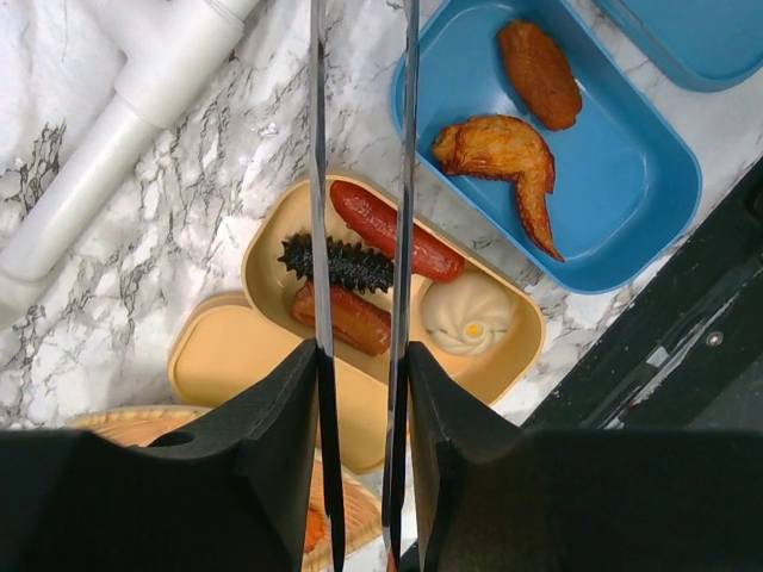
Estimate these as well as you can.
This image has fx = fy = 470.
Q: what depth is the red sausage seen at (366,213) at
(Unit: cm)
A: approximately 26.7 cm
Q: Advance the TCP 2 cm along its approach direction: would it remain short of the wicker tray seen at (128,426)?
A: yes
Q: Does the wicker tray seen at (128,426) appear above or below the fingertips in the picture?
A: below
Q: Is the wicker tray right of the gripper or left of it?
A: left
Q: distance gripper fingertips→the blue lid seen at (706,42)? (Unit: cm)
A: approximately 27.7 cm
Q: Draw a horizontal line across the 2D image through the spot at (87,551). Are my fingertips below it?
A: no
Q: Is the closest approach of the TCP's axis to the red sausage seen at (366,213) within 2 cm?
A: no
